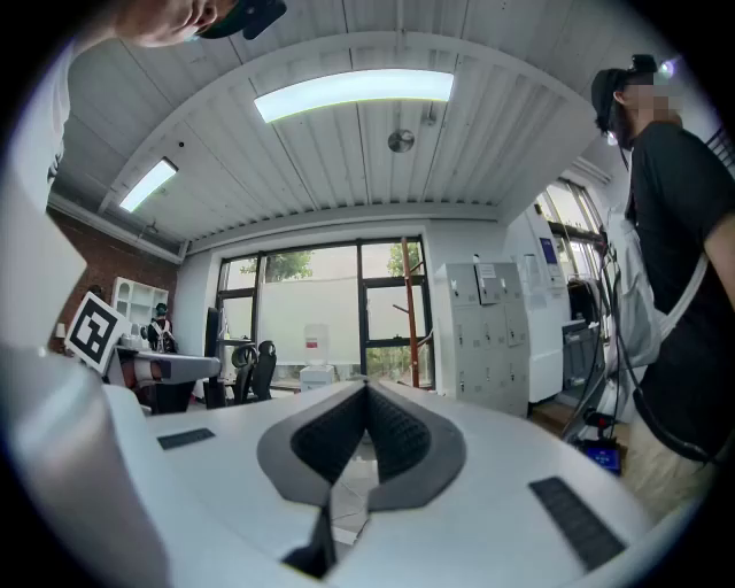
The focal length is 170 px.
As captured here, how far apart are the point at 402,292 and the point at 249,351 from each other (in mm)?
1918

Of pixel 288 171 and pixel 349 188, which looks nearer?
pixel 288 171

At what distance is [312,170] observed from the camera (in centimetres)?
162.8

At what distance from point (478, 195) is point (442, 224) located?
0.70 metres

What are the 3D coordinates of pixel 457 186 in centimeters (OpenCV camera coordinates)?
(115.5, -141.6, 191.1)

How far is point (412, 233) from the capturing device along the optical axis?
2.48 m

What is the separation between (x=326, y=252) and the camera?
259.7cm

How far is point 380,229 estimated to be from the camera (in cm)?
232.5

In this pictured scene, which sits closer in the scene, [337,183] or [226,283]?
[337,183]

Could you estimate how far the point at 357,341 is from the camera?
229.1 cm

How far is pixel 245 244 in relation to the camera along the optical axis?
7.790ft

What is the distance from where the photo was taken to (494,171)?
158.8cm

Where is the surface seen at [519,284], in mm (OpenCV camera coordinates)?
(1682, -113, 1579)

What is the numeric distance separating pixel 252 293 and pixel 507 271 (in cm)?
355.1

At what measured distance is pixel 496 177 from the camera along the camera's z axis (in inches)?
65.91

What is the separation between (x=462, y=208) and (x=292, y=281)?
2.78m

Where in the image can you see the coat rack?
(408, 307)

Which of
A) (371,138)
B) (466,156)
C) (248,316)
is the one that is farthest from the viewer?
(248,316)
